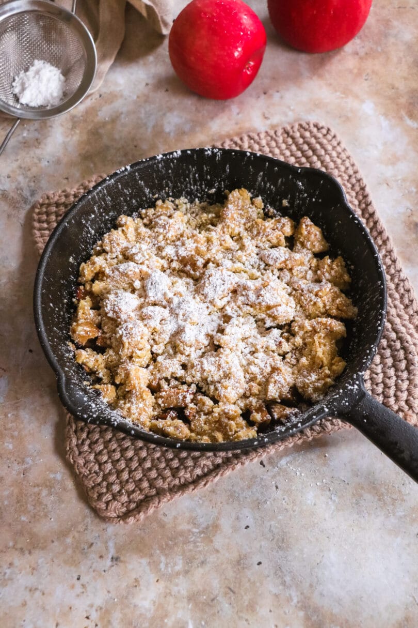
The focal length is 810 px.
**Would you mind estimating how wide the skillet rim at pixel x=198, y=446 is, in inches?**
9.8 inches.

